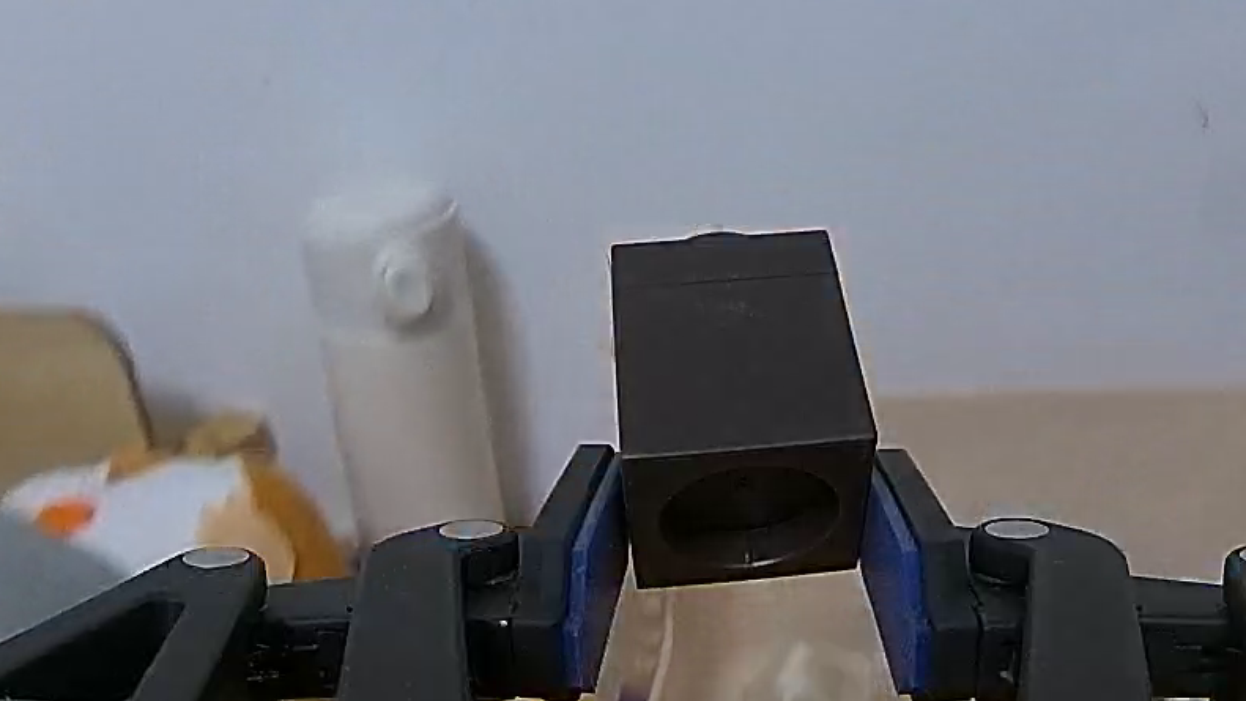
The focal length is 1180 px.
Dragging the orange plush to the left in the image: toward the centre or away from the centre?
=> away from the centre
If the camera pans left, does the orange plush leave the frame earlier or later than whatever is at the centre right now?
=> later
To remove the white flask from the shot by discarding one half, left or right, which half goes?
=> left
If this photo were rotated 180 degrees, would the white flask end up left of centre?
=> no
